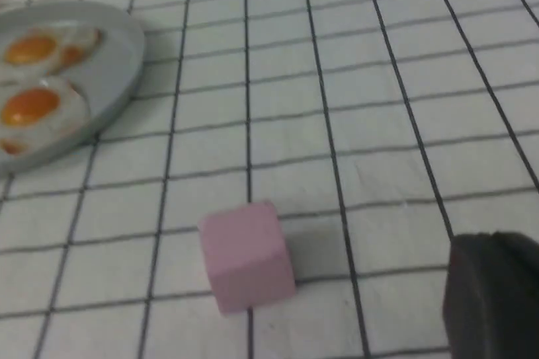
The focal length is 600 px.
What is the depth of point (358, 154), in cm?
32.8
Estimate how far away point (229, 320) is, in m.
0.266
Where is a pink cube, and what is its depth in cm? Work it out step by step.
Pixel: (243, 244)
Edges: (233, 209), (258, 304)
Size in the image = sqrt((258 - 233)^2 + (304 - 209)^2) = 98 px
Physical size ≈ 4.3 cm
Distance = focal length * physical size / size in the image = 600 * 4.3 / 98 = 26.3 cm
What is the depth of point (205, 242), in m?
0.257
